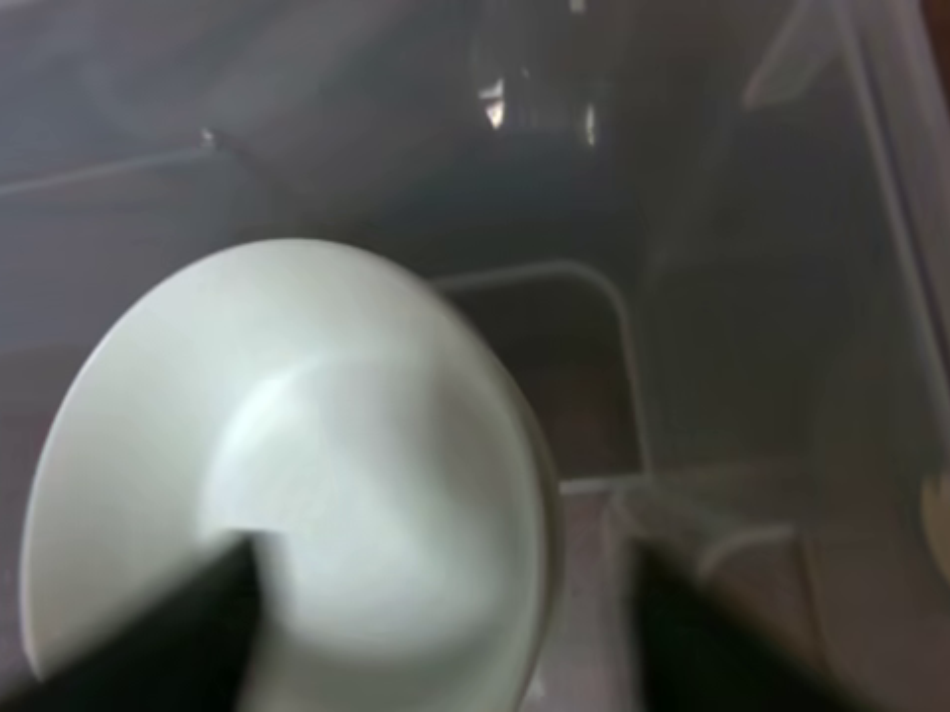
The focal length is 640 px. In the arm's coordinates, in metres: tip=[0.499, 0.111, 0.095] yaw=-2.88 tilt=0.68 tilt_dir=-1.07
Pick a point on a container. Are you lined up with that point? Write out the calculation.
Container: at (658, 169)
Going straight down, the gripper lands at: (472, 567)
Offset right in the picture ≈ 0.052 m
Offset up in the picture ≈ 0.120 m
Picture right, in the arm's axes = (cos(yaw), sin(yaw)) = (cos(-2.88), sin(-2.88)) = (-0.966, -0.259)
Picture up, in the arm's axes = (-sin(yaw), cos(yaw)) = (0.259, -0.966)
Move = offset right × picture right + offset up × picture up = 0.052 × (-0.966, -0.259) + 0.120 × (0.259, -0.966) = (-0.019, -0.129) m
Target = tip + move = (0.499, 0.111) + (-0.019, -0.129) = (0.480, -0.018) m
Distance to move = √((-0.019)² + (-0.129)²) = 0.130 m
Lined up (within 0.02 m)? 0.130 ≥ 0.02, so no
